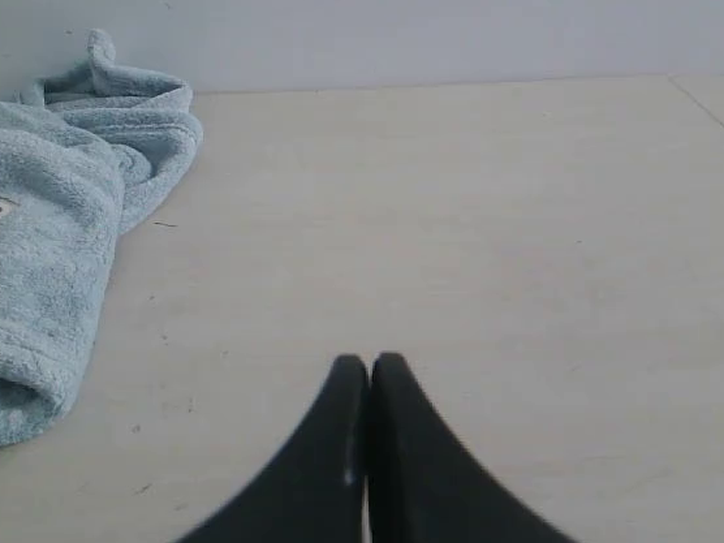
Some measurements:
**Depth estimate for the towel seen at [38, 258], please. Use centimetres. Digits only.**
38.4

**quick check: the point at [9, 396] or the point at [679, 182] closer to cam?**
point at [9, 396]

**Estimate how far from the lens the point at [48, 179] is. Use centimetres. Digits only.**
40.8

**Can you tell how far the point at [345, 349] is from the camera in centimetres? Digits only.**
36.2

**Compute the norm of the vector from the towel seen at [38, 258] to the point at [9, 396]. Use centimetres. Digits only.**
8.7

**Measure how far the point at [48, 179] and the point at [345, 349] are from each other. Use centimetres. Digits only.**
21.9

